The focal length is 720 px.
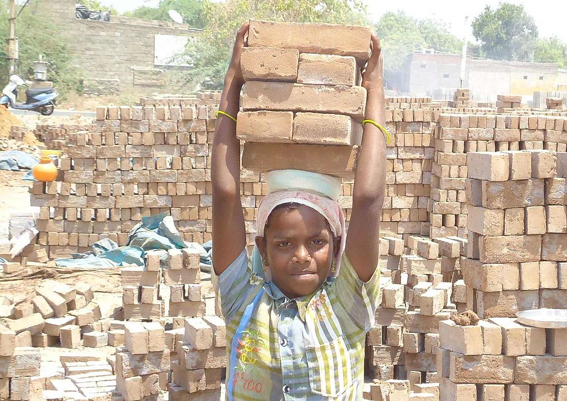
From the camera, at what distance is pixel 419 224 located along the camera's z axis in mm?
12891

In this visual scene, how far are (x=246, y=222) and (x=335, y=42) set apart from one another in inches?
383

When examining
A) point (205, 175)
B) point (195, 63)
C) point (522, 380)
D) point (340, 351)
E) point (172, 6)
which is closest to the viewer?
point (340, 351)

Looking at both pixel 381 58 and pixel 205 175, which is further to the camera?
pixel 205 175

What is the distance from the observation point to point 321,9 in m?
39.2

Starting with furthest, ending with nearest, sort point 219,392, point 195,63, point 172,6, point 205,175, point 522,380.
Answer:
1. point 172,6
2. point 195,63
3. point 205,175
4. point 219,392
5. point 522,380

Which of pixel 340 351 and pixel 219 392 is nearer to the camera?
pixel 340 351

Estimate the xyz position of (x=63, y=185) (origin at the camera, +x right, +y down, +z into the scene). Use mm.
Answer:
(-3688, -246, 12039)

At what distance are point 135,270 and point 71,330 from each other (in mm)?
988

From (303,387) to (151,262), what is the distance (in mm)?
5626

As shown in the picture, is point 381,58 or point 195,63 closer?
point 381,58

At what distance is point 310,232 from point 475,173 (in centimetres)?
313

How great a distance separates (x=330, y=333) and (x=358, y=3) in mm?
38033

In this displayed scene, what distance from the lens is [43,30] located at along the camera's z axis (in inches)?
1700

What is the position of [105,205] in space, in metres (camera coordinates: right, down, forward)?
(-3.00, 0.09, 12.14)

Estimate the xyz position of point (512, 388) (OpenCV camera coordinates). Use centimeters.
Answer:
(142, 117, 448)

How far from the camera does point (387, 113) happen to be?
501 inches

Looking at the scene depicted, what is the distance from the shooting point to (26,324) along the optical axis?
7.68m

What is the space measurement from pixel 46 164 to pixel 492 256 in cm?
881

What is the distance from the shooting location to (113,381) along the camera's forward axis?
6.03 m

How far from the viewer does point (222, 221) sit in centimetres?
259

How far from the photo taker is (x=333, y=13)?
42562 millimetres

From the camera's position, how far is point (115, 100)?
40969 mm
